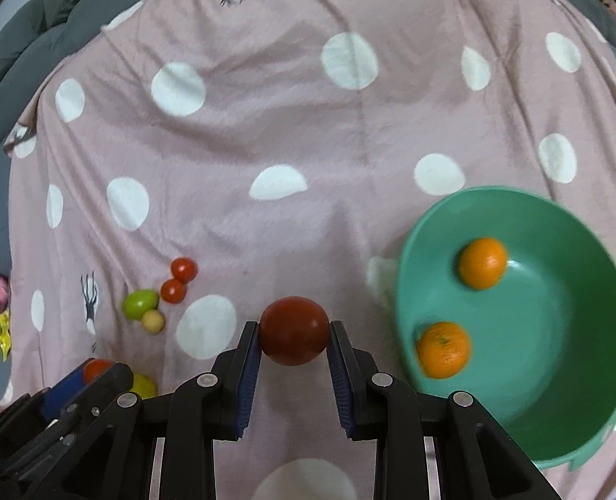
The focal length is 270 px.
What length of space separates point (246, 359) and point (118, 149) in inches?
13.41

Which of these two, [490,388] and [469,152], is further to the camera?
[469,152]

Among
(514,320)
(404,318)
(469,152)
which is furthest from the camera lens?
(469,152)

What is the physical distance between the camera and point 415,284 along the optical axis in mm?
195

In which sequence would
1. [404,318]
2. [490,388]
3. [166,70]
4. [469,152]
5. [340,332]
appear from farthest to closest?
[469,152]
[166,70]
[490,388]
[404,318]
[340,332]

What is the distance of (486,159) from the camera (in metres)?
0.302

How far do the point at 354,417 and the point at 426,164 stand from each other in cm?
33.4

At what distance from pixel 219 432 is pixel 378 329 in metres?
0.141

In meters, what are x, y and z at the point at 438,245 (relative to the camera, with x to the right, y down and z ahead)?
(0.106, -0.004, 0.204)

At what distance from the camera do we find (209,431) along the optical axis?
0.061m

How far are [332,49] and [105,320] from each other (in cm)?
39.4

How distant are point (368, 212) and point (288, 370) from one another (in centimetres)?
17.4

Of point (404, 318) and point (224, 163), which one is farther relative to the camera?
point (224, 163)

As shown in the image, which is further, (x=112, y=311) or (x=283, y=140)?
(x=283, y=140)

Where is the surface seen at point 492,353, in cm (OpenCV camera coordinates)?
(15.2, 8.3, 17.5)

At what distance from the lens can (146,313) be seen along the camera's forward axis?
0.254m

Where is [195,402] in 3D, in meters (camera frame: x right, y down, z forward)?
(-0.031, 0.043, 0.063)

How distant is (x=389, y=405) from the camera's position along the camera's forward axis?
6.6cm

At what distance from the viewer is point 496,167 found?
0.296m

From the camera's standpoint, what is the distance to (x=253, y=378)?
88 millimetres

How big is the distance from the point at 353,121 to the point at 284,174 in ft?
0.356

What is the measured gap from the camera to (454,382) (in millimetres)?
169

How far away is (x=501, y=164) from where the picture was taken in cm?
29.3
